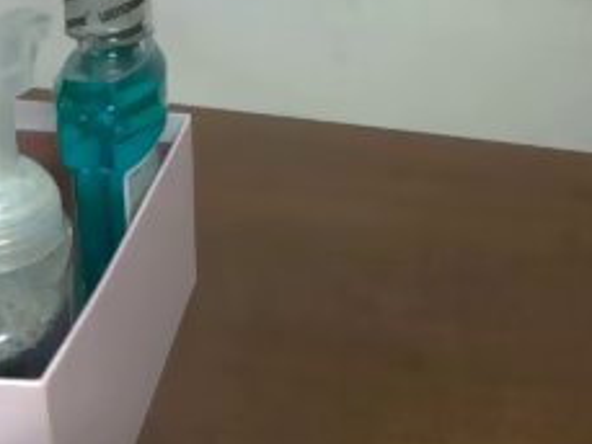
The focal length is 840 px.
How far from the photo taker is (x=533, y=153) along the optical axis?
601 millimetres

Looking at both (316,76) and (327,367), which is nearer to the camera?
(327,367)

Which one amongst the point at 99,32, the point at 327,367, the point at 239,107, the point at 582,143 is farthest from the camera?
the point at 239,107

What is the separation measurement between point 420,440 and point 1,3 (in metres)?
0.475

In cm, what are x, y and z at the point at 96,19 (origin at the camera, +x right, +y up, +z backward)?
(-7.1, 7.4, -31.3)

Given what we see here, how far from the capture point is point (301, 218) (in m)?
0.503

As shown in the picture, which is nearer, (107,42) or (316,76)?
(107,42)

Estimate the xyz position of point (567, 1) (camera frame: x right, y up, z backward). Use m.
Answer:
(0.187, 0.152, -0.559)

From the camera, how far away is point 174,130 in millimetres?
392

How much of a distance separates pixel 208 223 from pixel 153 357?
0.148m

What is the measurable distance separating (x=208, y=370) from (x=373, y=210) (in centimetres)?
17.6

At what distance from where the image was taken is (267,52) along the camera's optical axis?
622 millimetres

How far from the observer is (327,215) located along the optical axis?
0.508 m

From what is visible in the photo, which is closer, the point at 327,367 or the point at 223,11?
the point at 327,367

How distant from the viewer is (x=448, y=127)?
24.48 inches

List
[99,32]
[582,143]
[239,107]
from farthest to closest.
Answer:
[239,107] > [582,143] > [99,32]

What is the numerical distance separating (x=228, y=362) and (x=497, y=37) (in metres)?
0.325

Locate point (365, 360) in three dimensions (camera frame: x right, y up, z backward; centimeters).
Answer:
(3.4, -6.4, -39.0)

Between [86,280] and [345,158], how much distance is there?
0.271 m

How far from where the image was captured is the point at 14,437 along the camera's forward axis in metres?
0.240

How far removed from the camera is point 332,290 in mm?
438

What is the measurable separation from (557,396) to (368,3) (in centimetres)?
32.6

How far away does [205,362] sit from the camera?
0.386 m
